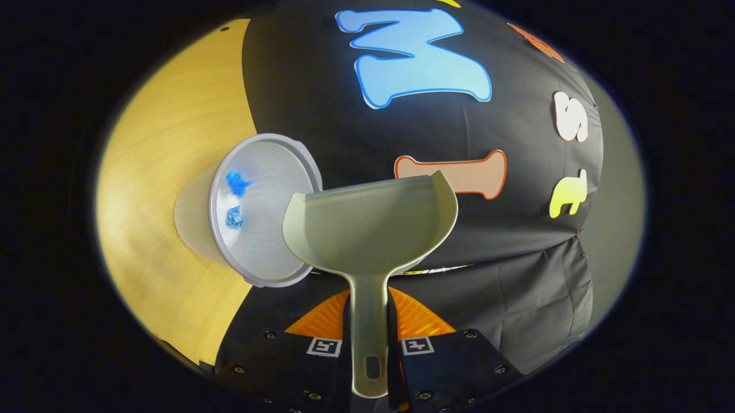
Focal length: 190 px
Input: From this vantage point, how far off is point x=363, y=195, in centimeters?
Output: 17.7cm
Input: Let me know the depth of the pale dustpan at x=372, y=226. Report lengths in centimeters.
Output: 16.3cm
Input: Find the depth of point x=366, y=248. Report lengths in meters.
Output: 0.154m
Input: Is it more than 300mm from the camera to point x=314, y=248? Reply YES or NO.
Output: NO
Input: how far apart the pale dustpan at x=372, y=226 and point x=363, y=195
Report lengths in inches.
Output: 1.4in
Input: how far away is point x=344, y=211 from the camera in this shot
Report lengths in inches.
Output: 6.9in
